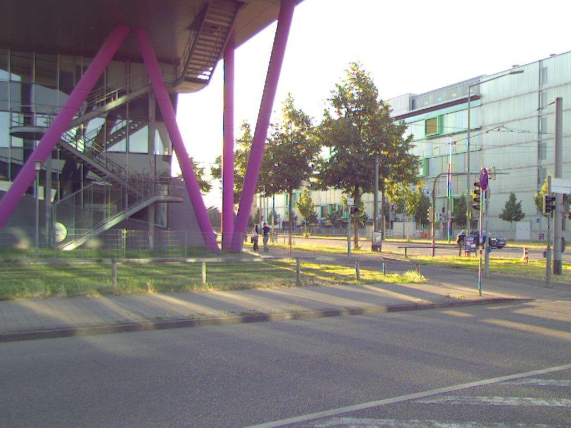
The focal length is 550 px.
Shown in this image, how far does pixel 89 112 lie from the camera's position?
30816 mm

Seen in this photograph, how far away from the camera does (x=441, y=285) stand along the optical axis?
14.9 meters

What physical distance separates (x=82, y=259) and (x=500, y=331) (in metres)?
18.1

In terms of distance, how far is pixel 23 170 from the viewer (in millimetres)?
28336

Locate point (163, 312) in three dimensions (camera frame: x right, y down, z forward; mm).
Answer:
(-2156, 1686, 9869)

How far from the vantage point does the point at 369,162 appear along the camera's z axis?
36.6m

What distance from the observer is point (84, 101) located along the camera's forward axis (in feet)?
104

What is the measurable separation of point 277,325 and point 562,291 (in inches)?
387

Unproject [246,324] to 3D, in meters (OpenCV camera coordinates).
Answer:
(-0.64, 1.79, 9.22)

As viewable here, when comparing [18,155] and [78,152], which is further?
[18,155]

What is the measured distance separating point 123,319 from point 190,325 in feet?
3.53

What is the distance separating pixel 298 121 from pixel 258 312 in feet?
131

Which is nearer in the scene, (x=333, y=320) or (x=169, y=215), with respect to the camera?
(x=333, y=320)

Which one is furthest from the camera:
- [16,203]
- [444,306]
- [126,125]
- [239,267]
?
[126,125]

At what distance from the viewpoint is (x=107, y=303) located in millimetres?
10781

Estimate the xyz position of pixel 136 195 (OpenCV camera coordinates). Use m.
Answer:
(-8.69, -1.01, 32.91)

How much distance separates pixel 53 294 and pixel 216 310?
3.90 m

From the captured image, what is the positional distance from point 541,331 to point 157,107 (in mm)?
27049

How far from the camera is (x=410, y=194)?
5809cm

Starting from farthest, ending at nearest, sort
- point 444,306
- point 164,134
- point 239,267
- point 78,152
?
point 164,134, point 78,152, point 239,267, point 444,306

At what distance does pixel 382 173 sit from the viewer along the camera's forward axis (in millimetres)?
38583

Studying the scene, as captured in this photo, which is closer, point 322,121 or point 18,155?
point 18,155

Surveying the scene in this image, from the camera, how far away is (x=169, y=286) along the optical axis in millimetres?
13118
